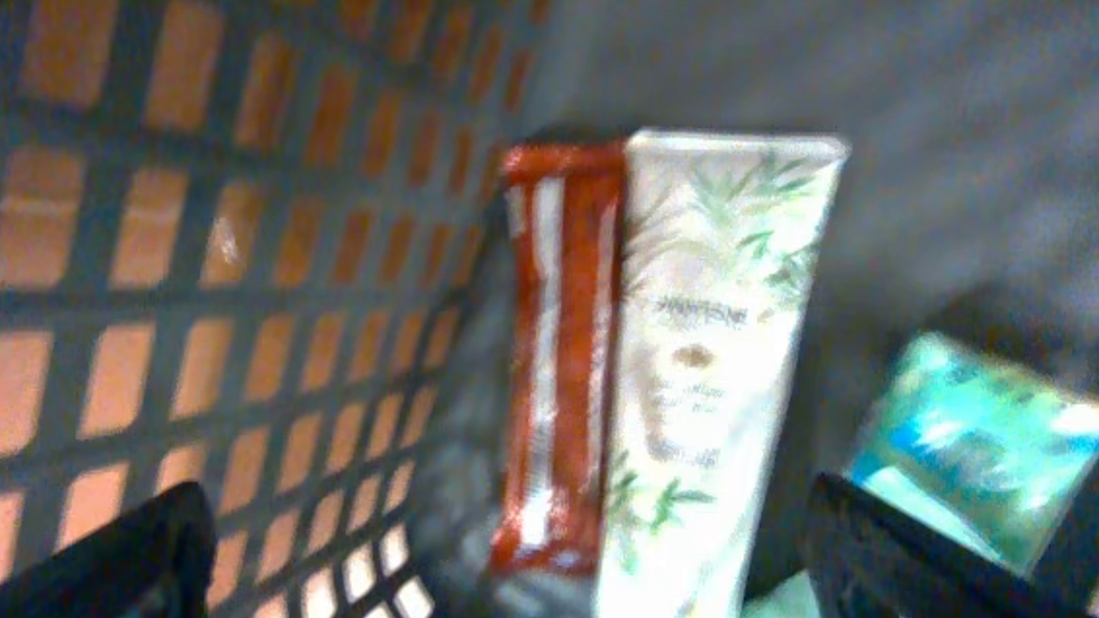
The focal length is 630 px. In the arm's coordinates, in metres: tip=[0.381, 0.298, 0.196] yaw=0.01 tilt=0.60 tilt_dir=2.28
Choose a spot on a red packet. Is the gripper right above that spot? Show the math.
Red packet: pixel (560, 346)
Where the gripper would land: (668, 383)
Error right in the image: about -0.043 m
Error up in the image: about 0.011 m
Image right, in the arm's axes = (cos(yaw), sin(yaw)) = (cos(0.01), sin(0.01)) = (1.000, 0.010)
Image up, in the arm's axes = (-sin(yaw), cos(yaw)) = (-0.010, 1.000)
Move = error right * image right + error up * image up = -0.043 * (1.000, 0.010) + 0.011 * (-0.010, 1.000) = (-0.043, 0.011) m
Goal = tip + move = (0.381, 0.298) + (-0.043, 0.011) = (0.338, 0.309) m
Distance to move = sqrt((-0.043)^2 + 0.011^2) = 0.044 m
Lined up (within 0.02 m)? 0.044 >= 0.02, so no
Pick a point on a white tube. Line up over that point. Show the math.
White tube: pixel (705, 366)
Where the gripper would land: (668, 383)
Error right in the image: about 0.013 m
Error up in the image: about 0.007 m
Image right, in the arm's axes = (cos(yaw), sin(yaw)) = (cos(0.01), sin(0.01)) = (1.000, 0.010)
Image up, in the arm's axes = (-sin(yaw), cos(yaw)) = (-0.010, 1.000)
Move = error right * image right + error up * image up = 0.013 * (1.000, 0.010) + 0.007 * (-0.010, 1.000) = (0.013, 0.007) m
Goal = tip + move = (0.381, 0.298) + (0.013, 0.007) = (0.394, 0.305) m
Distance to move = sqrt(0.013^2 + 0.007^2) = 0.015 m
Lined up before the move (within 0.02 m)? 0.015 < 0.02, so yes
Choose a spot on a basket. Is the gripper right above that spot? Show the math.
Basket: pixel (181, 230)
Where the gripper would land: (668, 383)
Error right in the image: about -0.095 m
Error up in the image: about 0.048 m
Image right, in the arm's axes = (cos(yaw), sin(yaw)) = (cos(0.01), sin(0.01)) = (1.000, 0.010)
Image up, in the arm's axes = (-sin(yaw), cos(yaw)) = (-0.010, 1.000)
Move = error right * image right + error up * image up = -0.095 * (1.000, 0.010) + 0.048 * (-0.010, 1.000) = (-0.095, 0.047) m
Goal = tip + move = (0.381, 0.298) + (-0.095, 0.047) = (0.286, 0.345) m
Distance to move = sqrt((-0.095)^2 + 0.047^2) = 0.106 m
Lined up (within 0.02 m)? 0.106 >= 0.02, so no
